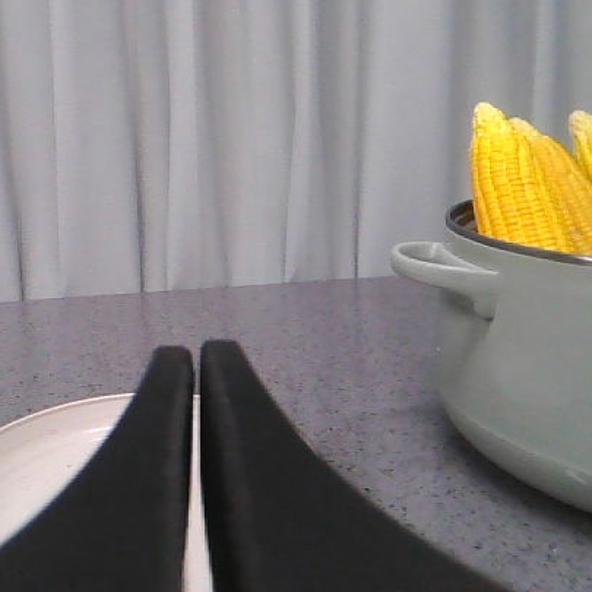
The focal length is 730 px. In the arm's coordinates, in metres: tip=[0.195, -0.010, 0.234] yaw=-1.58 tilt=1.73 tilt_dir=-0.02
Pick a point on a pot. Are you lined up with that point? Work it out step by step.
Pot: at (557, 357)
Where the gripper would land if it went straight down: below the image
Gap right in the image ≈ 0.169 m
Gap up in the image ≈ 0.202 m
Image right, in the arm's axes = (cos(yaw), sin(yaw)) = (cos(-1.58), sin(-1.58)) = (-0.009, -1.000)
Image up, in the arm's axes = (-sin(yaw), cos(yaw)) = (1.000, -0.009)
Move = gap right * image right + gap up * image up = 0.169 * (-0.009, -1.000) + 0.202 * (1.000, -0.009) = (0.200, -0.171) m
Target = tip + move = (0.195, -0.010) + (0.200, -0.171) = (0.395, -0.181) m
Distance to move = sqrt(0.200^2 + (-0.171)^2) = 0.263 m
Lined up (within 0.02 m)? 0.263 >= 0.02, so no
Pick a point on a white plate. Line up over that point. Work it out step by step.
White plate: at (12, 471)
Where the gripper would land if it went straight down: below the image
Gap right in the image ≈ -0.099 m
Gap up in the image ≈ 0.253 m
Image right, in the arm's axes = (cos(yaw), sin(yaw)) = (cos(-1.58), sin(-1.58)) = (-0.009, -1.000)
Image up, in the arm's axes = (-sin(yaw), cos(yaw)) = (1.000, -0.009)
Move = gap right * image right + gap up * image up = -0.099 * (-0.009, -1.000) + 0.253 * (1.000, -0.009) = (0.254, 0.097) m
Target = tip + move = (0.195, -0.010) + (0.254, 0.097) = (0.449, 0.087) m
Distance to move = sqrt(0.254^2 + 0.097^2) = 0.272 m
Lined up to begin with (within 0.02 m)? 0.272 >= 0.02, so no
